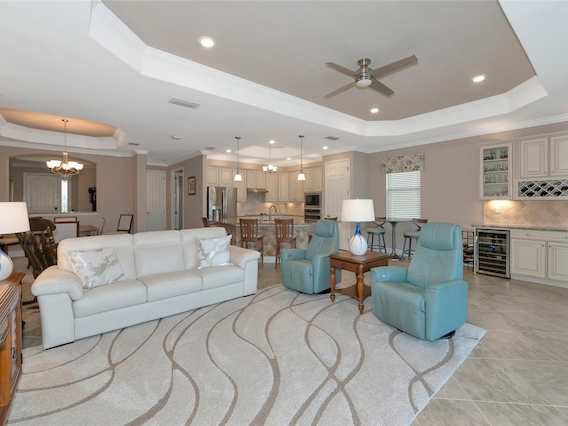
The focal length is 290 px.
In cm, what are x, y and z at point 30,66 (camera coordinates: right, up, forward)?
(-265, 153, 315)

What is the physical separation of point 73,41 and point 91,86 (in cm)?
108

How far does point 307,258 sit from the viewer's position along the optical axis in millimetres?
4388

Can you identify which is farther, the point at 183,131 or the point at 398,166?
the point at 398,166

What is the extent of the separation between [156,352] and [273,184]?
7.64 metres

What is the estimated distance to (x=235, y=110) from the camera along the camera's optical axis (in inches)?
174

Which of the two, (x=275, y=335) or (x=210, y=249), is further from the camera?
(x=210, y=249)

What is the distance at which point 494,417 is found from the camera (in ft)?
5.72

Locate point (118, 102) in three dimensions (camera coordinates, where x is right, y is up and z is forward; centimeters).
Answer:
(-230, 154, 415)

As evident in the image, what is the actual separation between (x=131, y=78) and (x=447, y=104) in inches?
191

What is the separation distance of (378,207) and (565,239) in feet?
11.8

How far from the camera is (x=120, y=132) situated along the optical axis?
6.57 meters

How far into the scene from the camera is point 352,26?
2803 millimetres

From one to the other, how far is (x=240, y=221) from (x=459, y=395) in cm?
442

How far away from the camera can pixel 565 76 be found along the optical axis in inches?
126

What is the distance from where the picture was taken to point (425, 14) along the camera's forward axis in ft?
8.54

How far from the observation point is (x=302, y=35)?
296cm

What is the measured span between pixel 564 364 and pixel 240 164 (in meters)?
8.28

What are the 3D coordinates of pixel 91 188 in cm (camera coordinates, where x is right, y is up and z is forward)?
(-625, 80, 972)

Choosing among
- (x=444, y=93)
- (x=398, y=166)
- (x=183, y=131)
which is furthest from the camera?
(x=398, y=166)

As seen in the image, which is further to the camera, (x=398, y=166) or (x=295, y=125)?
(x=398, y=166)

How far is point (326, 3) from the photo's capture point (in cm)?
248

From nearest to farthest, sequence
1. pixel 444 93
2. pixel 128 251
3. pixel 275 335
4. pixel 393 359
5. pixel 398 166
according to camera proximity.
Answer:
pixel 393 359 < pixel 275 335 < pixel 128 251 < pixel 444 93 < pixel 398 166
